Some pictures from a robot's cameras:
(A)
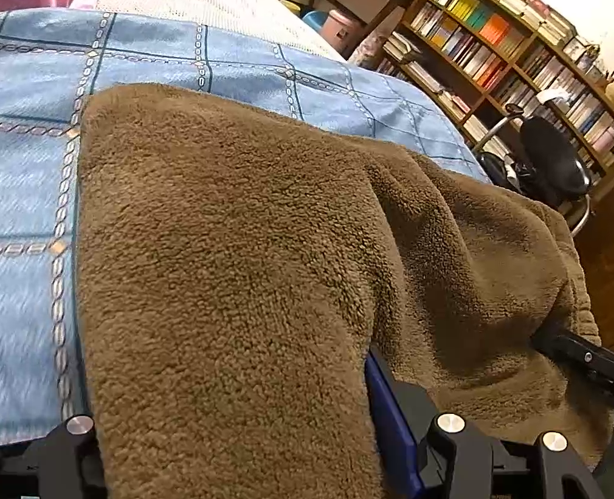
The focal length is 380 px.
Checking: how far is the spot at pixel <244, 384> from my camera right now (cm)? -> 7.8 cm
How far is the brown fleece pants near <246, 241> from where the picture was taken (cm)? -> 9.7 cm
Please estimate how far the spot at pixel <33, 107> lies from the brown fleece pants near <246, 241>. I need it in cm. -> 30.4 cm
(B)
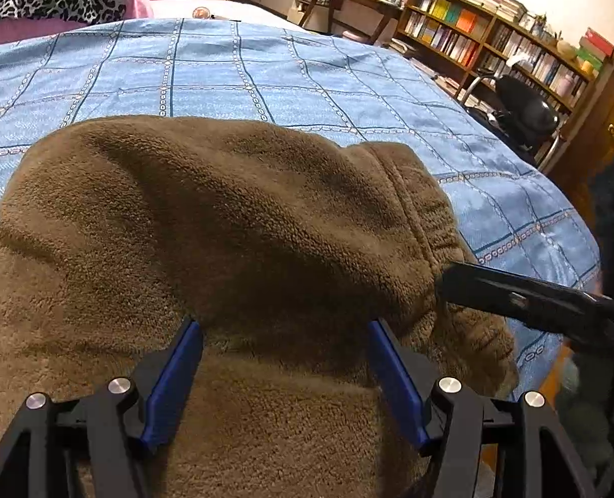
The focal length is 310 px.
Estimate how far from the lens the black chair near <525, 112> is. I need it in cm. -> 129.6 cm
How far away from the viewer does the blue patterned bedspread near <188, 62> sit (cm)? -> 44.4 cm
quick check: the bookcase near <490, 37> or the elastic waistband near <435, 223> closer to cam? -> the elastic waistband
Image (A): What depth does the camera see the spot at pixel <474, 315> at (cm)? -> 15.5 cm
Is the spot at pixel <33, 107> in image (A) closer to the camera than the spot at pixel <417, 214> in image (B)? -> no
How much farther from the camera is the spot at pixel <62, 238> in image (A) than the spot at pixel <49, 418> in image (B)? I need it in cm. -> 16.9 cm
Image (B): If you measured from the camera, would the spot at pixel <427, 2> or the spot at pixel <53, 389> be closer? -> the spot at pixel <53, 389>
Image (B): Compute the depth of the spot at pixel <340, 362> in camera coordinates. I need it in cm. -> 12.9 cm
